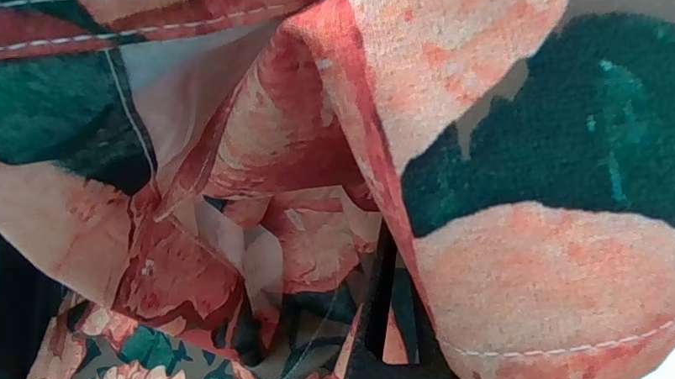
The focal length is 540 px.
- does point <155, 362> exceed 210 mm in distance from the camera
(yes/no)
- Yes
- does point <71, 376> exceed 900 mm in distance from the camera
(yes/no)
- No
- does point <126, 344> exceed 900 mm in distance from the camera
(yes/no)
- No
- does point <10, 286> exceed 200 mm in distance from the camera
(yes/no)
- Yes
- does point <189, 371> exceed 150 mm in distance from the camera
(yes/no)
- Yes
